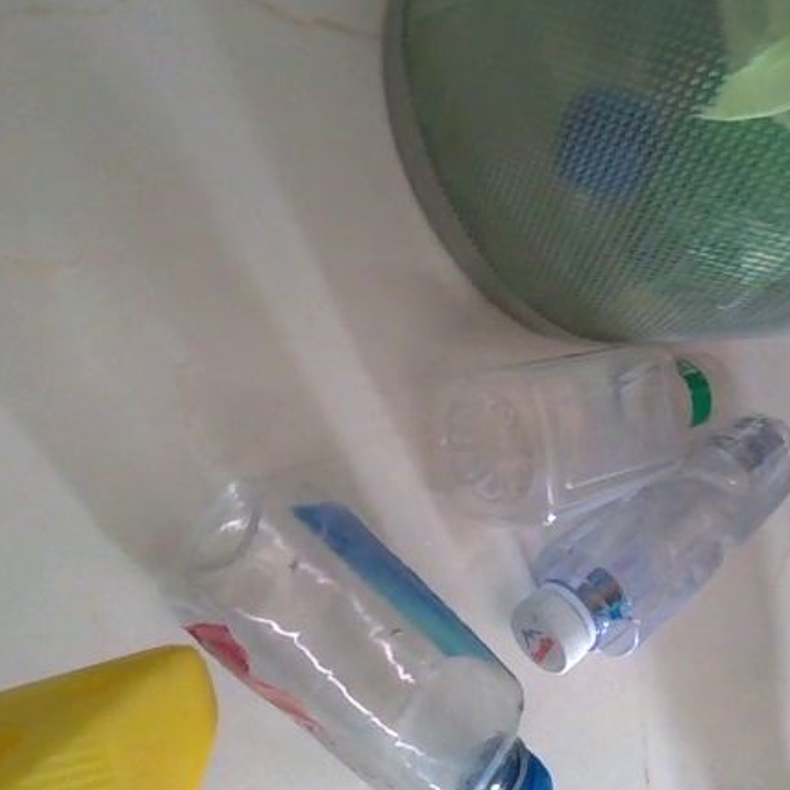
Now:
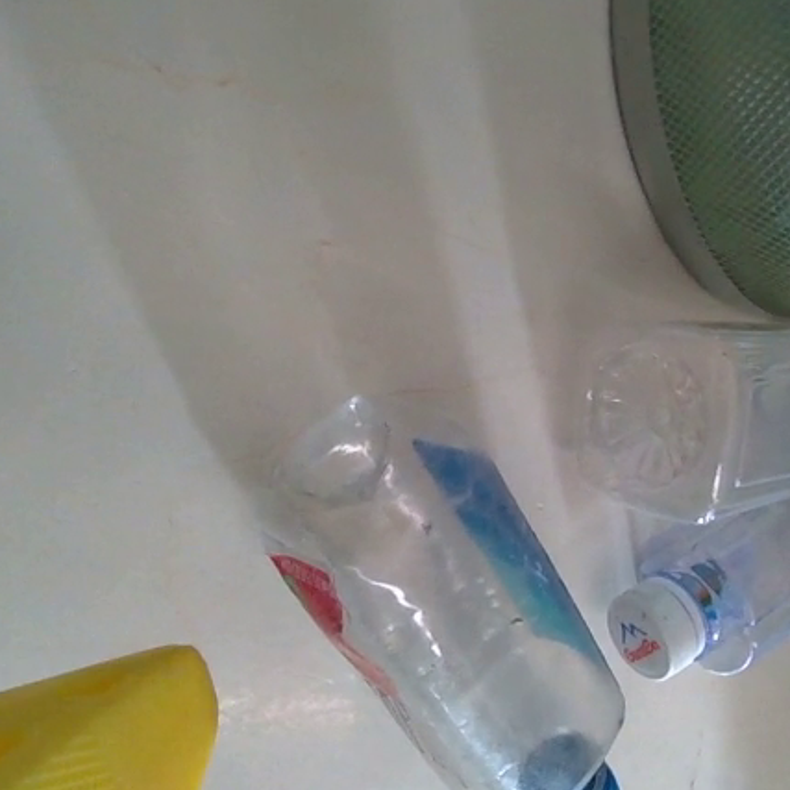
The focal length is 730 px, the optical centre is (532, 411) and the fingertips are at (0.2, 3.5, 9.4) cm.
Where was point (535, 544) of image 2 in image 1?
[405, 572]
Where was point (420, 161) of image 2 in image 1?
[255, 286]
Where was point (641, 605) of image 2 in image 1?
[531, 610]
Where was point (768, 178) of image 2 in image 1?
[538, 237]
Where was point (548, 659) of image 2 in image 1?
[434, 661]
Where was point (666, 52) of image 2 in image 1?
[439, 157]
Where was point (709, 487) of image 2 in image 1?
[545, 494]
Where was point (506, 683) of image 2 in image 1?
[400, 688]
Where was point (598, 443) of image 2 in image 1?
[460, 480]
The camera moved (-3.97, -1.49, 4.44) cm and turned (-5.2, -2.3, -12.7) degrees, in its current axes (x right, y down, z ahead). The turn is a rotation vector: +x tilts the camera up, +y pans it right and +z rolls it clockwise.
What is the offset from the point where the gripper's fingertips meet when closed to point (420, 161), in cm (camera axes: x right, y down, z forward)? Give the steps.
In image 1: (255, 286)
Lens distortion: small
With the camera's turn undone = (255, 286) rotated by (5.2, 2.3, 12.7) degrees = (323, 163)
Parallax in x = 323 - 420 = -97 px
Pixels from centre = 323 - 532 = -209 px
Depth = (focal length * move right - pixels from centre * move ahead) / parallax = (730 * (-3.97) - (-209) * 4.44) / (-97) = (-2898.1 - (-927.96)) / (-97) = -1970.14 / (-97) = 20.3 cm
Right of the camera = (x - centre x) * depth / focal length = (420 - 532) * 20.3 / 730 = -3.1 cm
Down from the camera = (y - centre y) * depth / focal length = (161 - 411) * 20.3 / 730 = -7.0 cm
From the fingertips = (right, down, depth) - fingertips = (-3.1, -7.0, 20.3) - (0.2, 3.5, 9.4) = (-3.3, -10.5, 10.9) cm
Between the fingers? no
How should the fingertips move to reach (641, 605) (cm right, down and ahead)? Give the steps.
In image 1: (531, 610)
Lens distortion: small
With the camera's turn undone = (531, 610) rotated by (5.2, 2.3, 12.7) degrees = (524, 539)
Parallax in x = 524 - 641 = -117 px
Pixels from centre = 524 - 532 = -8 px
Depth = (focal length * move right - pixels from centre * move ahead) / parallax = (730 * (-3.97) - (-8) * 4.44) / (-117) = (-2898.1 - (-35.52)) / (-117) = -2862.58 / (-117) = 24.5 cm
Right of the camera = (x - centre x) * depth / focal length = (641 - 532) * 24.5 / 730 = 3.7 cm
Down from the camera = (y - centre y) * depth / focal length = (605 - 411) * 24.5 / 730 = 6.5 cm
From the fingertips = (right, down, depth) - fingertips = (3.7, 6.5, 24.5) - (0.2, 3.5, 9.4) = (3.5, 3.0, 15.1) cm
Between the fingers? no
